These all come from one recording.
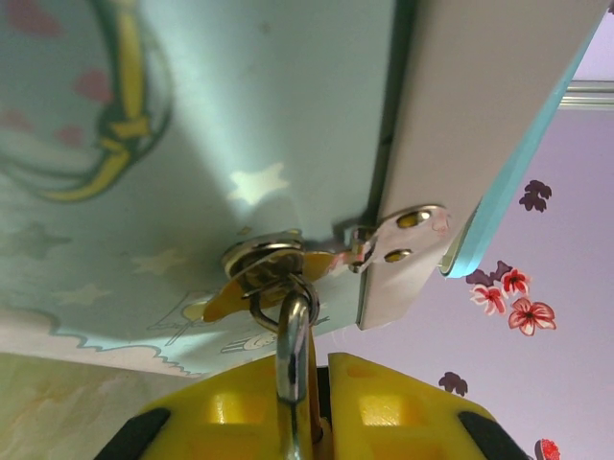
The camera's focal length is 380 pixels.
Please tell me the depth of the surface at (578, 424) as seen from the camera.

Around 54.0 cm.

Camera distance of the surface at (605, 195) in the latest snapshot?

Around 61.4 cm.

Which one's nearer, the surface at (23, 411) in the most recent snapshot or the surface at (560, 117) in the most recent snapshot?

The surface at (23, 411) in the most recent snapshot.

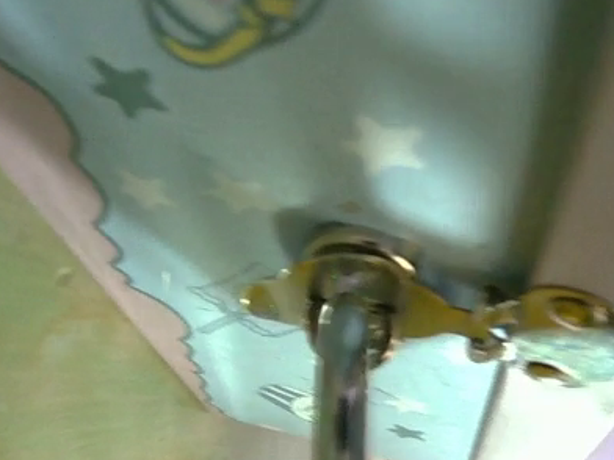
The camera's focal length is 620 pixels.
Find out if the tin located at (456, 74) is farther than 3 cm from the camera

Yes.

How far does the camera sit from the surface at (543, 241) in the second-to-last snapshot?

Around 60.8 cm.

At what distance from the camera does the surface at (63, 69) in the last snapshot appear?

Around 6.4 cm.

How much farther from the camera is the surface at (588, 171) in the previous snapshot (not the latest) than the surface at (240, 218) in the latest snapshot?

54.7 cm.

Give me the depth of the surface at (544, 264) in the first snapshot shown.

Around 59.9 cm.

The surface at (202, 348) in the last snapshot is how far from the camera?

Around 11.0 cm.

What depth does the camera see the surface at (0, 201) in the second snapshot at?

Around 7.4 cm.

